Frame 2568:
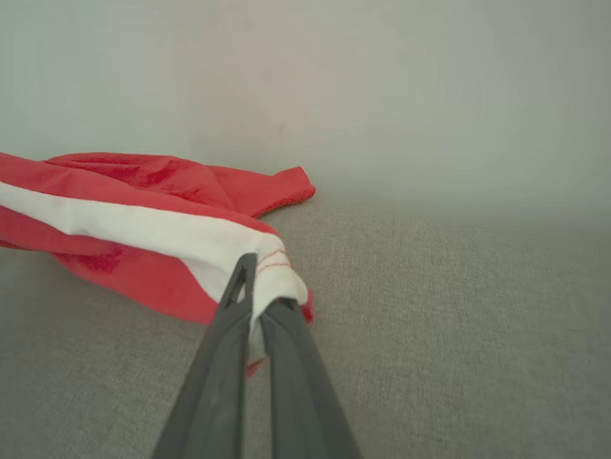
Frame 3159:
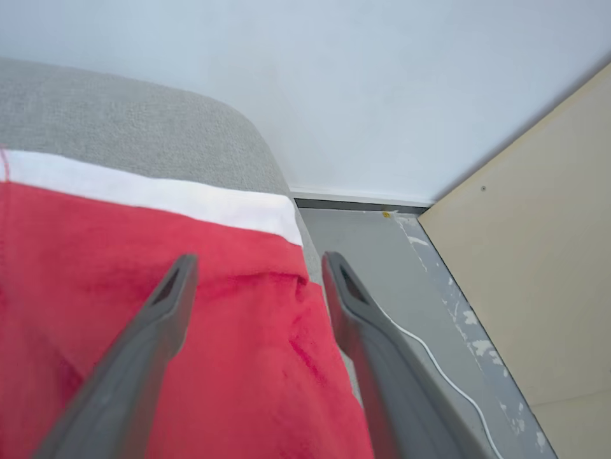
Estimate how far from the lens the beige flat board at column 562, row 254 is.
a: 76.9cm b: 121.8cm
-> a: 76.9cm
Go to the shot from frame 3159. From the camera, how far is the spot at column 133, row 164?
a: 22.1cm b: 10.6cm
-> a: 22.1cm
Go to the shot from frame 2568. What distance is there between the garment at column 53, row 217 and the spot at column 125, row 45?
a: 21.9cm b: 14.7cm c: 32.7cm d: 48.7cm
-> c: 32.7cm
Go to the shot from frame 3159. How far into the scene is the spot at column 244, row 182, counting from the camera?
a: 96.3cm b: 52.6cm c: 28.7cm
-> c: 28.7cm
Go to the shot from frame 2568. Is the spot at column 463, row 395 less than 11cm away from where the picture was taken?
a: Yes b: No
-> b: No
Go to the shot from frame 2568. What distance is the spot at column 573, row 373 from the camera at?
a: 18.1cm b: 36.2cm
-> a: 18.1cm
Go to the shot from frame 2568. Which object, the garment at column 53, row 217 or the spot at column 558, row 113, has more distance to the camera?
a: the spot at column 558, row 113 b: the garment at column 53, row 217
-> a: the spot at column 558, row 113
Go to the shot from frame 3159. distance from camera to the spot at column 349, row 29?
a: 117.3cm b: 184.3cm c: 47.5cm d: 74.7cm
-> c: 47.5cm
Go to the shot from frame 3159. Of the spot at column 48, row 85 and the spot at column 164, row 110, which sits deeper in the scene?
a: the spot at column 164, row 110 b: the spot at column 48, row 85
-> a: the spot at column 164, row 110
